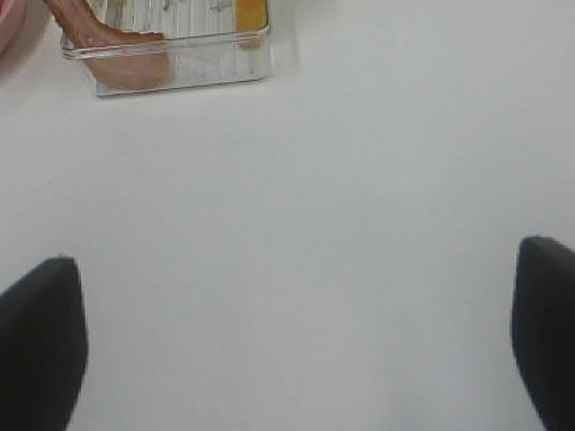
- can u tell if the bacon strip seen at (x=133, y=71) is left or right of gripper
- Left, that's it.
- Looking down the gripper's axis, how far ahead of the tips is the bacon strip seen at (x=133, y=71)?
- 34 cm.
